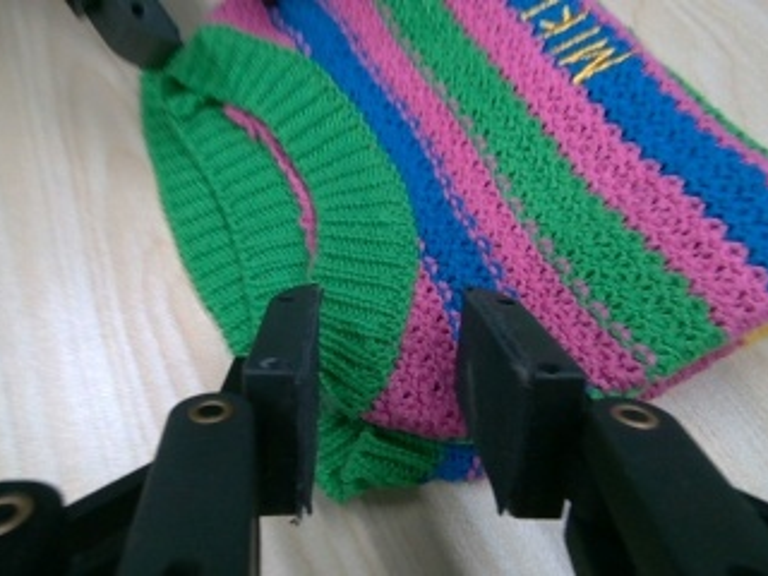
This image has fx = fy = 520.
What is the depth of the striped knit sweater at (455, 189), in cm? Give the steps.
Physical span ≈ 11.5 cm
Endpoints: (220, 324), (666, 70)
Span in the image = √((666 − 220)² + (324 − 70)²) = 513 px
Depth = focal length × physical span / span in the image = 520 × 11.5 / 513 = 11.7 cm
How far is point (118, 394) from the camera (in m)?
0.125
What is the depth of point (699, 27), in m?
0.171
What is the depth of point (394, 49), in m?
0.144
